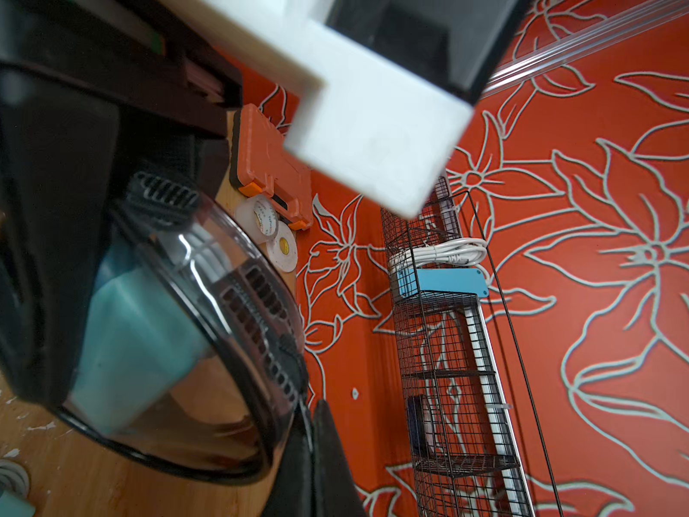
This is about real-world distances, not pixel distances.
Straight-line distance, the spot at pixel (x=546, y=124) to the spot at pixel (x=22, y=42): 32.2 inches.
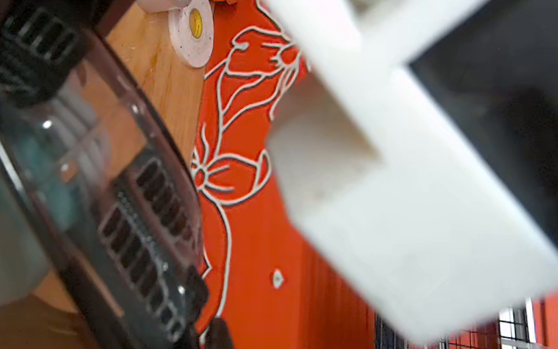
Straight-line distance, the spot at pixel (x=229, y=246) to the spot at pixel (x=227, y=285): 2.0 inches.
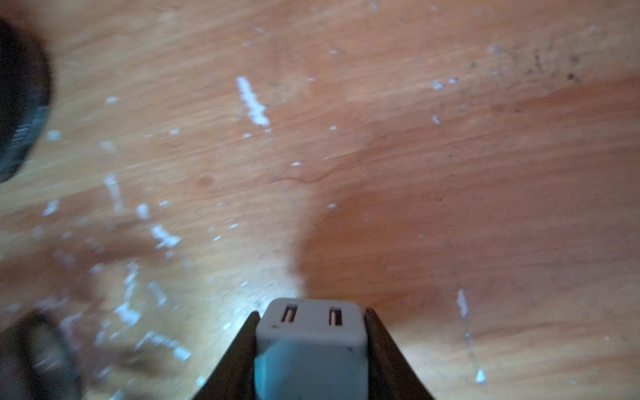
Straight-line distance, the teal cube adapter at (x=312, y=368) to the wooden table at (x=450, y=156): 3.9 inches.
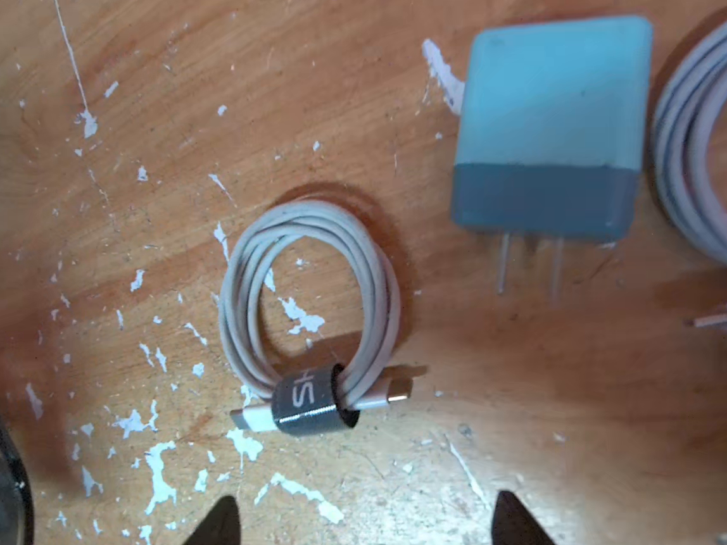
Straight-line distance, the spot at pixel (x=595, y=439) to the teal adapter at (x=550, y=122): 3.2 inches.
